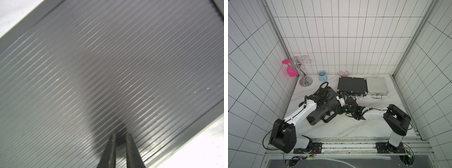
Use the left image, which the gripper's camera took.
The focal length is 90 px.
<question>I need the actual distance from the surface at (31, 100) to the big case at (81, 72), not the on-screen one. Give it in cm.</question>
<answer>6.3 centimetres</answer>
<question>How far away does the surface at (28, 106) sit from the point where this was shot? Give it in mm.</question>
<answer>110 millimetres</answer>
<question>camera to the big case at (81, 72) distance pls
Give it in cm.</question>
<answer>10.6 centimetres</answer>
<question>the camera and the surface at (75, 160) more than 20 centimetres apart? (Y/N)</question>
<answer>N</answer>
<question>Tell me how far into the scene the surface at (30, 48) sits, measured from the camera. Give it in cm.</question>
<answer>10.8 centimetres</answer>
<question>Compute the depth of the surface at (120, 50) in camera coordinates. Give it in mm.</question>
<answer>103 millimetres</answer>
